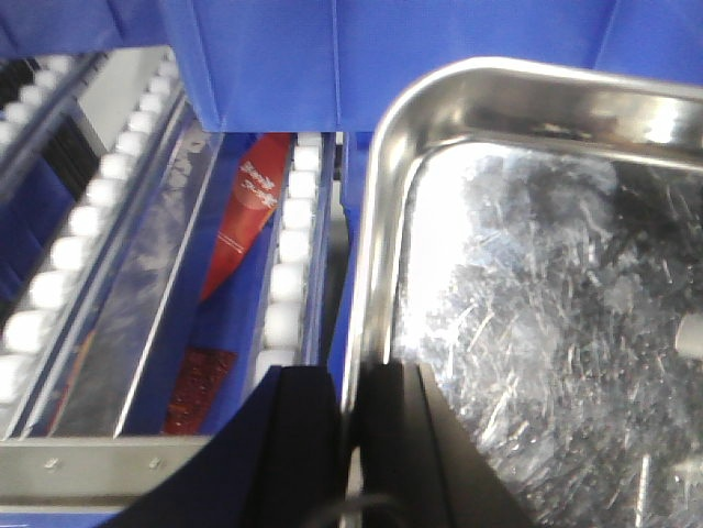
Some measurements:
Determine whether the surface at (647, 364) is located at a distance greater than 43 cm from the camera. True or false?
False
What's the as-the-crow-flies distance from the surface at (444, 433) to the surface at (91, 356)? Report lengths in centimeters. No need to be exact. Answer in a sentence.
The surface at (444, 433) and the surface at (91, 356) sit about 27 cm from each other.
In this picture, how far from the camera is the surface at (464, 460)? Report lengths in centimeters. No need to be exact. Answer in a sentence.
From the viewpoint of this photo, the surface at (464, 460) is 8 cm away.
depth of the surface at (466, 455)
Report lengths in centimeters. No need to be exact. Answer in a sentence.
From where the picture was taken, the surface at (466, 455) is about 8 cm away.
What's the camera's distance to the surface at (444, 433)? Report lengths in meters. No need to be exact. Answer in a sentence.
The surface at (444, 433) sits 0.09 m from the camera.
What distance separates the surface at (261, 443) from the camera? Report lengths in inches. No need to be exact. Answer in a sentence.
Looking through the camera, the surface at (261, 443) is about 3 in away.
